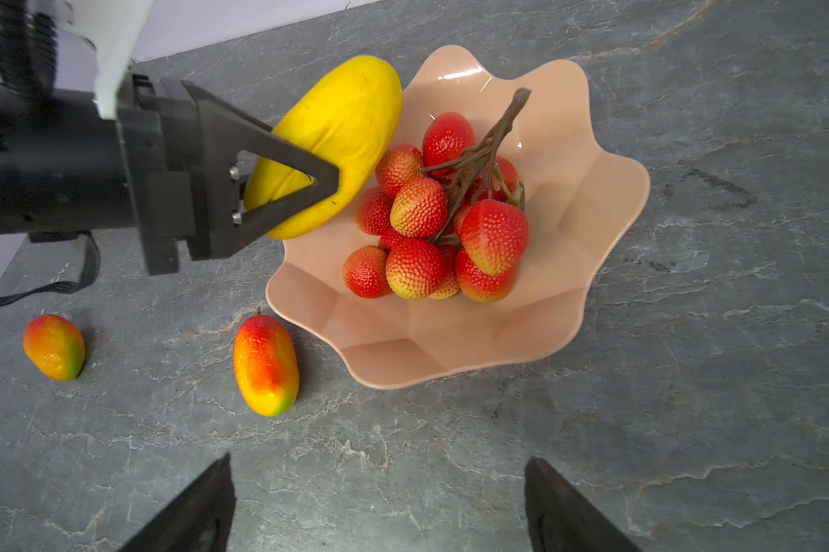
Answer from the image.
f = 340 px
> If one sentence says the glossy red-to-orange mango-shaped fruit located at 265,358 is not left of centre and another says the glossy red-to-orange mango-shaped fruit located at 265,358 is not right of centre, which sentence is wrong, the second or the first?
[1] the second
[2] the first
2
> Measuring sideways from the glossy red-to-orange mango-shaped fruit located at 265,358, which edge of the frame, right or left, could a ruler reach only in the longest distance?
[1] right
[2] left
1
